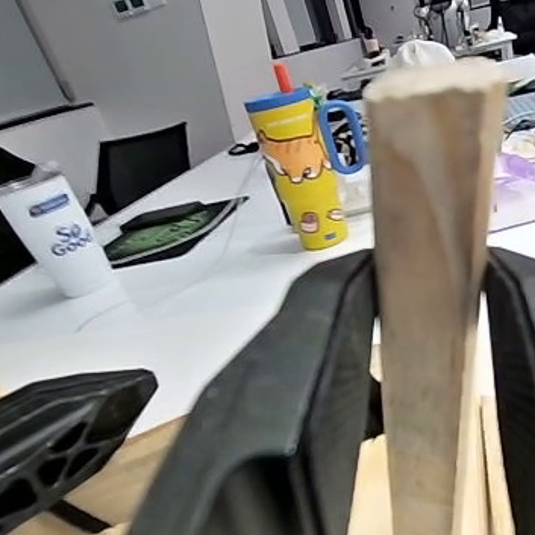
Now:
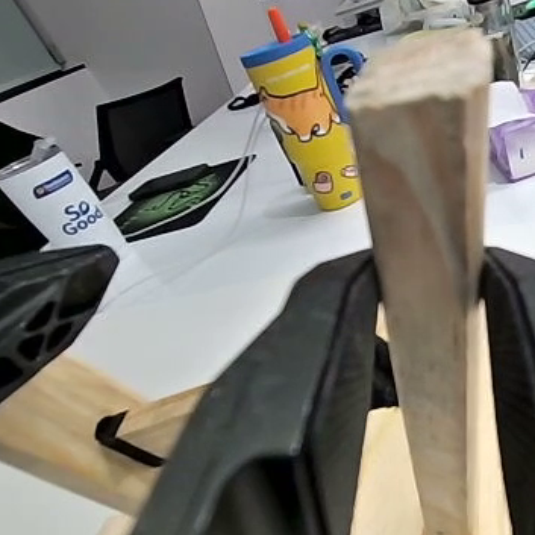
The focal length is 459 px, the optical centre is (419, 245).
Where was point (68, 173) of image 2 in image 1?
[66, 196]
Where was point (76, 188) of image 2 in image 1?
[71, 211]
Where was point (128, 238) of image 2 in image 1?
[113, 265]
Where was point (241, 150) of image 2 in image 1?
[234, 192]
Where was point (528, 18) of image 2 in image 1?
[515, 96]
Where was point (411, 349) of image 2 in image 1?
moved
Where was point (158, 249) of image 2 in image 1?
[140, 277]
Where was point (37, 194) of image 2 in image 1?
[32, 213]
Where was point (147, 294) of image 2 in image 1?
[123, 317]
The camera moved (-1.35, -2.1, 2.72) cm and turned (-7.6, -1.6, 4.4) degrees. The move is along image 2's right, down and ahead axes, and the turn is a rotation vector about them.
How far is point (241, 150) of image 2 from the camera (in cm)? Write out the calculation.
Same point in image 1: (234, 192)
Lens distortion: small
Without the rotation = (234, 192) rotated by (7.6, 1.6, -4.4) degrees = (239, 144)
Parallax in y = 144 - 150 = -6 px, too small to triangulate
Estimated depth ≈ 99.7 cm
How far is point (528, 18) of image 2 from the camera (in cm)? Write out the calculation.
Same point in image 1: (515, 96)
Lens distortion: small
Without the rotation = (515, 96) rotated by (7.6, 1.6, -4.4) degrees = (519, 16)
Parallax in x = 519 - 528 = -9 px, too small to triangulate
Estimated depth ≈ 116.3 cm
